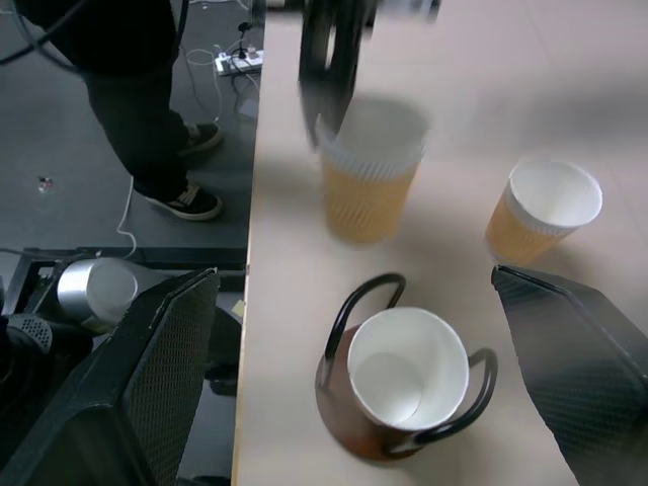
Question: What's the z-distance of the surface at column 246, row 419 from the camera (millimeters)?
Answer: 310 millimeters

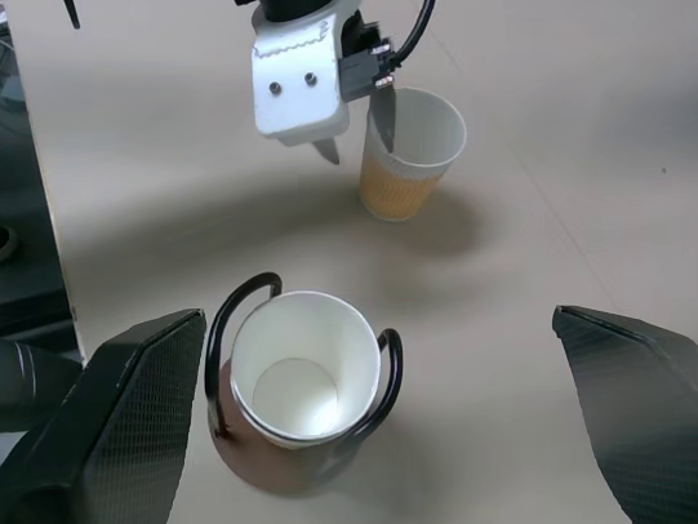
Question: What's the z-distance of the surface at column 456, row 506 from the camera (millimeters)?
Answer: 335 millimeters

